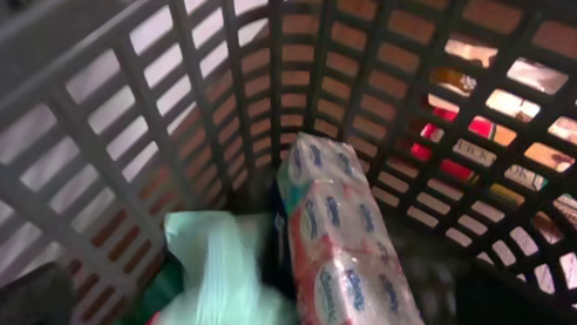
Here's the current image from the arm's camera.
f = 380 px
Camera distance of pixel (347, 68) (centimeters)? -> 26 cm.
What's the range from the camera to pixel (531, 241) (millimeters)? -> 281 mm.
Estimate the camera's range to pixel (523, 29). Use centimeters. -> 19 cm.
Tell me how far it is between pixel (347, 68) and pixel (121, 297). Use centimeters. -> 22 cm.
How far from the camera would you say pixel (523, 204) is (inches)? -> 10 in.
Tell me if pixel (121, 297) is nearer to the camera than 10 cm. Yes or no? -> No.
